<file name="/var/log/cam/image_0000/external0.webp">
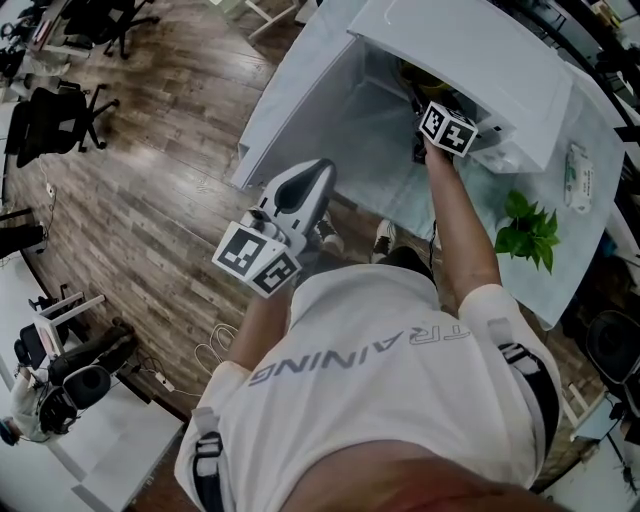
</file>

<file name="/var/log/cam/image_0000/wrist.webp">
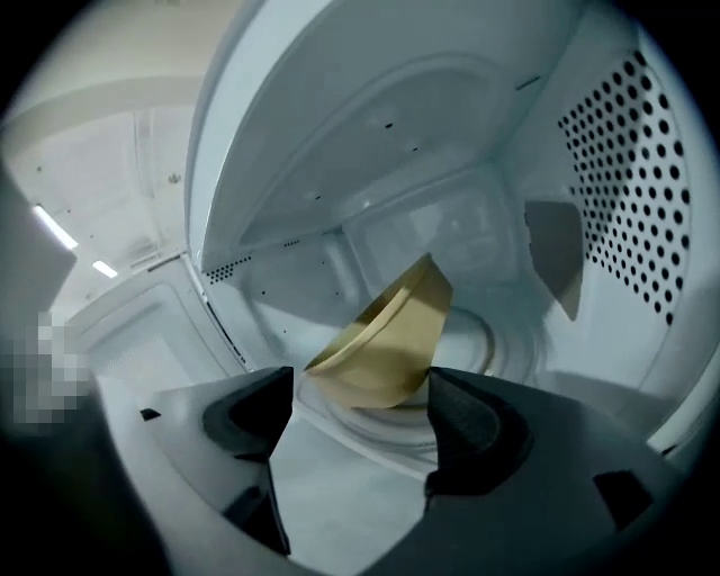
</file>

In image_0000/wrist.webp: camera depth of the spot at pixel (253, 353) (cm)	19.7
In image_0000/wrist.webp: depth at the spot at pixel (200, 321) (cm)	15.3
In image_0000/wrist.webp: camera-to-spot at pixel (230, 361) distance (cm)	17.2
